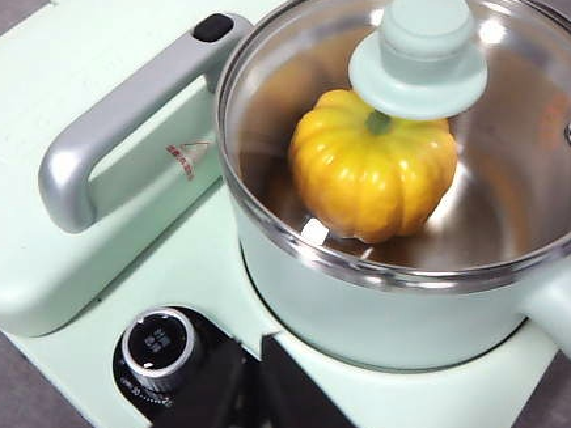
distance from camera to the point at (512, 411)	25.8 cm
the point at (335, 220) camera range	28.1 cm
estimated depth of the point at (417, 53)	20.1 cm
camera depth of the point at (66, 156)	25.9 cm
